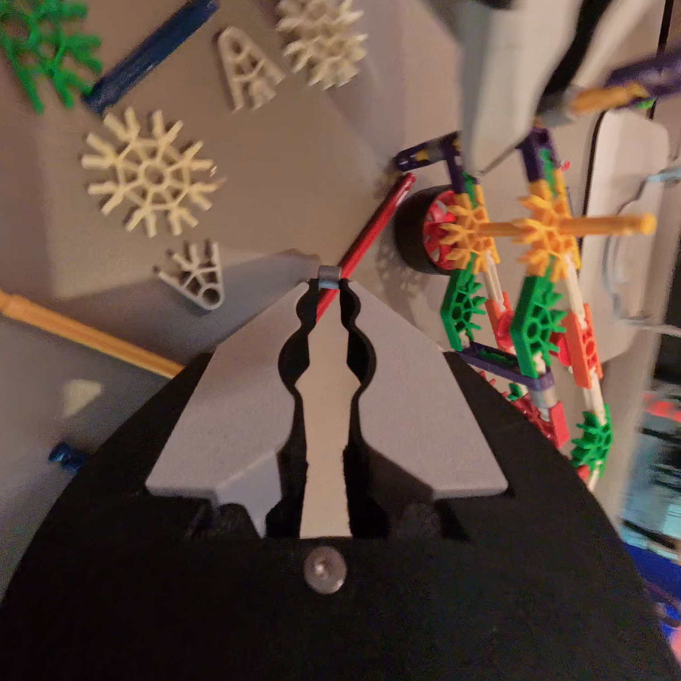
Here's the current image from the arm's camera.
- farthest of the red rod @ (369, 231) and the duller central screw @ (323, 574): red rod
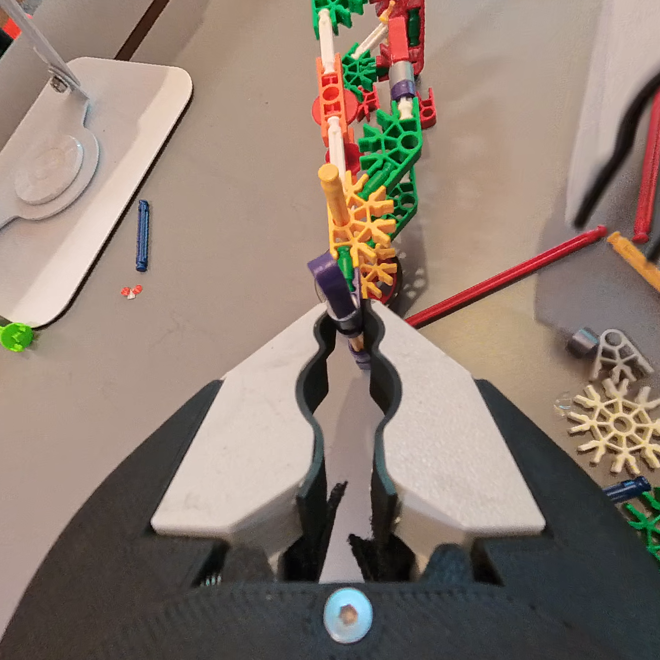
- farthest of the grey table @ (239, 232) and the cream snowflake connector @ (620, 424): grey table
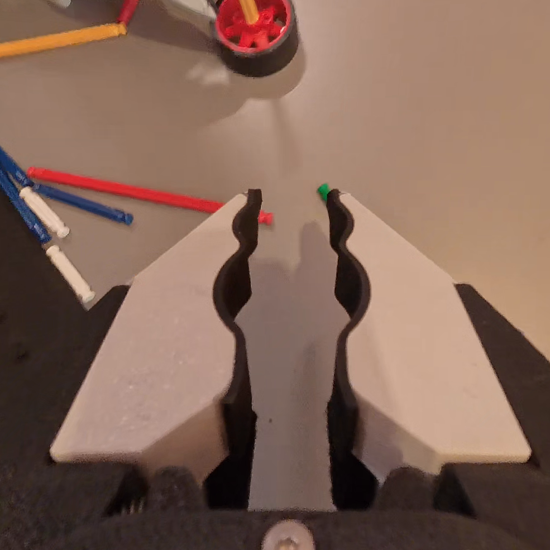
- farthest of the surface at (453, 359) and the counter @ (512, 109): counter @ (512, 109)
